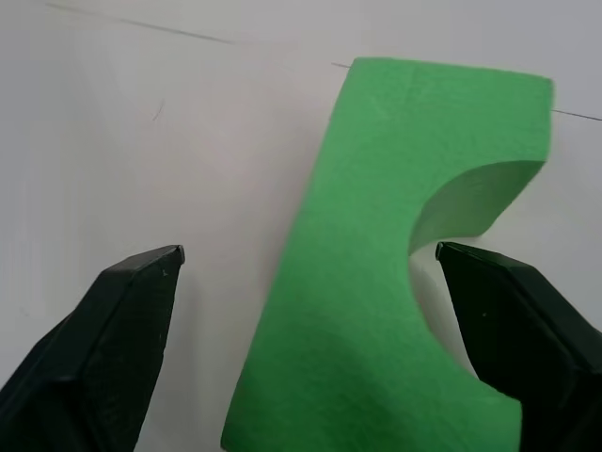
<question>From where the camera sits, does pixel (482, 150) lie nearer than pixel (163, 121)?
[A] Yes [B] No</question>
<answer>[A] Yes</answer>
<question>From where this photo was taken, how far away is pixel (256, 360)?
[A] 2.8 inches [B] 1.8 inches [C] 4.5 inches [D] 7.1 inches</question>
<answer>[A] 2.8 inches</answer>
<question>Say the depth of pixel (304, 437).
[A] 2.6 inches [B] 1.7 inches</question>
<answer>[A] 2.6 inches</answer>
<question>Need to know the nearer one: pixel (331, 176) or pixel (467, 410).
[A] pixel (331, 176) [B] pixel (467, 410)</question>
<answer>[B] pixel (467, 410)</answer>
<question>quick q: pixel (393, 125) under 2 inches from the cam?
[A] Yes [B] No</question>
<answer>[B] No</answer>
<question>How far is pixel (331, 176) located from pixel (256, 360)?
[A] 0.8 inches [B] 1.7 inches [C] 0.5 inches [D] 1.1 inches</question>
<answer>[B] 1.7 inches</answer>
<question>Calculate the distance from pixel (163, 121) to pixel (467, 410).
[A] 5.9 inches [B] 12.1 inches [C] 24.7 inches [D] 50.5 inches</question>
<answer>[A] 5.9 inches</answer>
